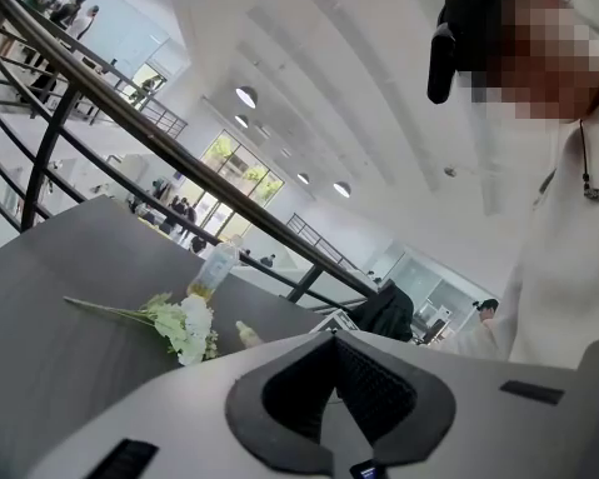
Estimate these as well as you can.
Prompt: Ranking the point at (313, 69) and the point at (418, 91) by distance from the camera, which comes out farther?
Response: point at (313, 69)

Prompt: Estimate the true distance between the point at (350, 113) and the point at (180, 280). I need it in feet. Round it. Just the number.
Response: 15

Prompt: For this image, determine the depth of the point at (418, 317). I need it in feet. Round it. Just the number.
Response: 14

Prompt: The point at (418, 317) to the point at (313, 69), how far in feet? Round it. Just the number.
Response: 21

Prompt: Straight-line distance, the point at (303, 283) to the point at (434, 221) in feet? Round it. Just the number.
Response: 14

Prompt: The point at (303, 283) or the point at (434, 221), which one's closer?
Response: point at (303, 283)

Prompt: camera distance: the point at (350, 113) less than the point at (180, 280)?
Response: no

